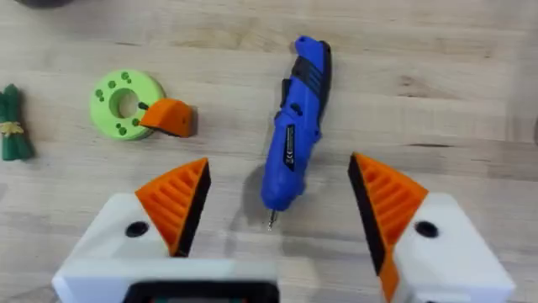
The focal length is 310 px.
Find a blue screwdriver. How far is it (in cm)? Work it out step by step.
Location: (307, 85)
Endpoints: (280, 210), (315, 40)
Size in the image = √((315 - 280)² + (210 - 40)²) = 174 px
Physical size ≈ 19.9 cm
Distance from the camera = focal length × physical size / size in the image = 310 × 19.9 / 174 = 35.5 cm
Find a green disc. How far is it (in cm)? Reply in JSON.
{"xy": [126, 81], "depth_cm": 37.9}
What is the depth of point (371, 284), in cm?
36.3
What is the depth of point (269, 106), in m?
0.39
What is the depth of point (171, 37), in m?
0.40
